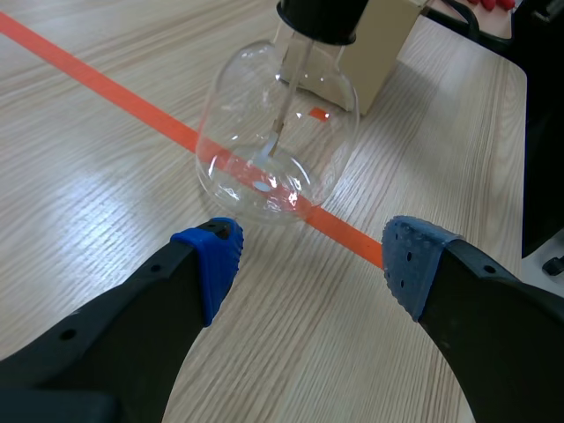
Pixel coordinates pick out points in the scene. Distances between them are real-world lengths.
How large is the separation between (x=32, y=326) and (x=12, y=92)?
6.80 inches

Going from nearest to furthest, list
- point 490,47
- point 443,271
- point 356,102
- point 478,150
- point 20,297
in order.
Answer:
point 443,271 < point 20,297 < point 356,102 < point 478,150 < point 490,47

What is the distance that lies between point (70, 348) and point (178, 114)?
0.23 m

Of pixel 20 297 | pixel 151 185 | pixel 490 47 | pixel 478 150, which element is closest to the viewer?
pixel 20 297

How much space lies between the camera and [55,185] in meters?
0.20

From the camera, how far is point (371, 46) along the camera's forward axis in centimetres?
29.1

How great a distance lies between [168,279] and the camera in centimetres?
8.9

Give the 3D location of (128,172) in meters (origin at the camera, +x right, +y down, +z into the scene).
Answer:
(-0.101, -0.030, 0.223)

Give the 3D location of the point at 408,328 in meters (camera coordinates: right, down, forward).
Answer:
(0.076, 0.067, 0.211)

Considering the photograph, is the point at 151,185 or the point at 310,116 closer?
the point at 310,116

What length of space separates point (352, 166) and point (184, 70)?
0.561 feet

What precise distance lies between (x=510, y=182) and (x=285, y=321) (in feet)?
0.94

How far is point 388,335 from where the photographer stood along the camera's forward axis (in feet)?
0.67

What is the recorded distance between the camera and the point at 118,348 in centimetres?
7.3

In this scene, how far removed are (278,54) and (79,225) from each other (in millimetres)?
141

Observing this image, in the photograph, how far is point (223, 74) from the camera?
18.0cm

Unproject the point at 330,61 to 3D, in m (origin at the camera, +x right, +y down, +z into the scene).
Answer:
(0.021, -0.075, 0.163)

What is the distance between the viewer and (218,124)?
179 mm

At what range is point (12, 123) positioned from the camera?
0.22 metres

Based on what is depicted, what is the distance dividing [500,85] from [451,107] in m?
0.15

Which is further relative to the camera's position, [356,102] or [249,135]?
[356,102]

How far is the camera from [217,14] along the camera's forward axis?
1.264ft

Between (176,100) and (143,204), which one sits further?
(176,100)
